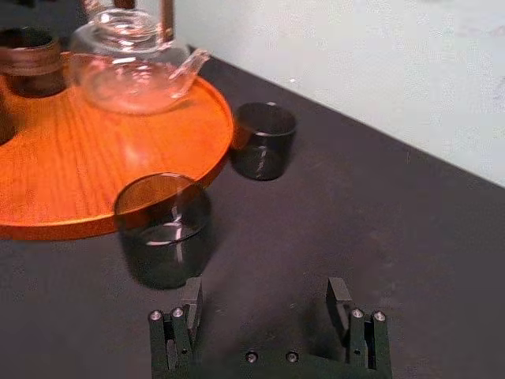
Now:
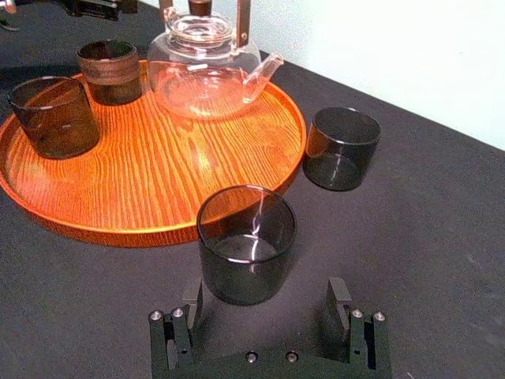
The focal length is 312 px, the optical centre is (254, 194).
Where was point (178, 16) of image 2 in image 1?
[102, 7]
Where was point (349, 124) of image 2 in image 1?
[272, 118]
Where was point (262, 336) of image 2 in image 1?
hidden
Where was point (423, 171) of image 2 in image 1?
[340, 162]
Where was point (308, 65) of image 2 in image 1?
[241, 63]
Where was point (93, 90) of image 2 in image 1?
[8, 81]
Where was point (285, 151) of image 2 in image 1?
[213, 144]
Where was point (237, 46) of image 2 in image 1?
[164, 40]
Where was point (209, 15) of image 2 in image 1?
[133, 8]
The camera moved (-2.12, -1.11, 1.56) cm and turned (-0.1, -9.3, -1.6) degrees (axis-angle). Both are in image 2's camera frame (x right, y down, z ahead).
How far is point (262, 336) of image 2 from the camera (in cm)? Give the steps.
In image 1: hidden, so can't triangulate
Estimated depth ≈ 20.7 cm
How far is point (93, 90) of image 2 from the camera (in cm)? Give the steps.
In image 1: (8, 81)
Lens distortion: small
With the camera's turn undone = (8, 81) rotated by (0.1, 9.3, 1.6) degrees = (84, 86)
Parallax in x = 84 − 93 = -9 px, too small to triangulate
Estimated depth ≈ 38.7 cm
